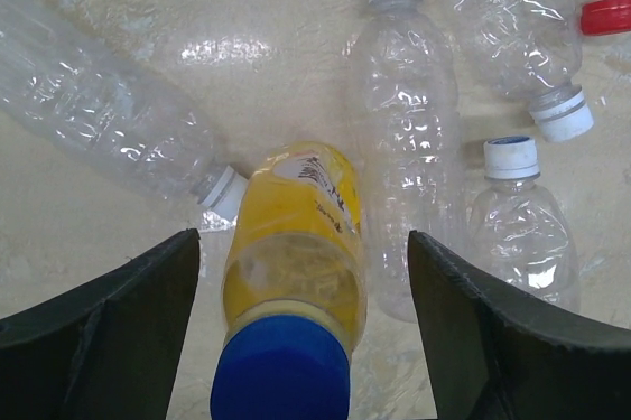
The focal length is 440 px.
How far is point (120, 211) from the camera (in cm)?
30.7
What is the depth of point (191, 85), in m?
0.294
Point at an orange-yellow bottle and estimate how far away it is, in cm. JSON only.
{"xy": [293, 287], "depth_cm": 11.4}
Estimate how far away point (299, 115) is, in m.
0.298
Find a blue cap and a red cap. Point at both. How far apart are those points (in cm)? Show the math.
Blue cap: pixel (282, 369), depth ≈ 8.6 cm
Red cap: pixel (616, 15), depth ≈ 24.7 cm
Offset in the image plane ≈ 21.5 cm
Depth offset = 24.7 − 8.6 = 16.1 cm
Total distance = √(offset in the image plane² + depth offset²) = √(21.5² + 16.1²) = 26.9 cm
